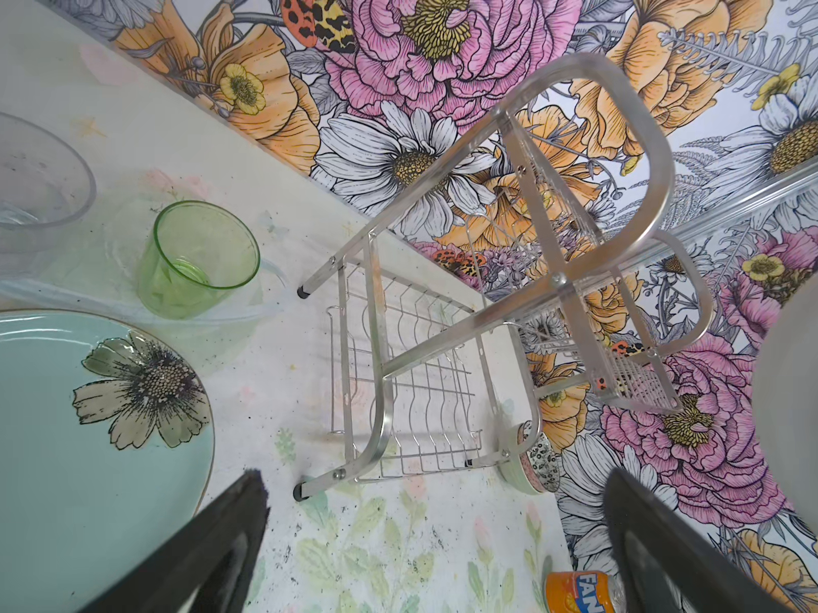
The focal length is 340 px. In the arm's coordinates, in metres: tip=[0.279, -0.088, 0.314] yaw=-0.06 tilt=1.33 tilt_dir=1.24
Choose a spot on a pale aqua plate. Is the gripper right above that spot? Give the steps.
Pale aqua plate: at (86, 443)
Going straight down, the gripper lands at: (112, 581)
Offset right in the picture ≈ -0.057 m
Offset up in the picture ≈ 0.072 m
Picture right, in the arm's axes = (cos(yaw), sin(yaw)) = (cos(-0.06), sin(-0.06)) = (0.998, -0.060)
Picture up, in the arm's axes = (-sin(yaw), cos(yaw)) = (0.060, 0.998)
Move = offset right * picture right + offset up * picture up = -0.057 * (0.998, -0.060) + 0.072 * (0.060, 0.998) = (-0.053, 0.075) m
Goal = tip + move = (0.279, -0.088) + (-0.053, 0.075) = (0.226, -0.013) m
Distance to move = sqrt((-0.053)^2 + 0.075^2) = 0.092 m
Lined up (within 0.02 m)? 0.092 >= 0.02, so no
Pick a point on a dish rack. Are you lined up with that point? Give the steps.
Dish rack: at (386, 420)
Going straight down, the gripper lands at: (112, 581)
Offset right in the picture ≈ 0.108 m
Offset up in the picture ≈ 0.101 m
Picture right, in the arm's axes = (cos(yaw), sin(yaw)) = (cos(-0.06), sin(-0.06)) = (0.998, -0.060)
Picture up, in the arm's axes = (-sin(yaw), cos(yaw)) = (0.060, 0.998)
Move = offset right * picture right + offset up * picture up = 0.108 * (0.998, -0.060) + 0.101 * (0.060, 0.998) = (0.114, 0.094) m
Goal = tip + move = (0.279, -0.088) + (0.114, 0.094) = (0.393, 0.006) m
Distance to move = sqrt(0.114^2 + 0.094^2) = 0.148 m
Lined up (within 0.02 m)? 0.148 >= 0.02, so no
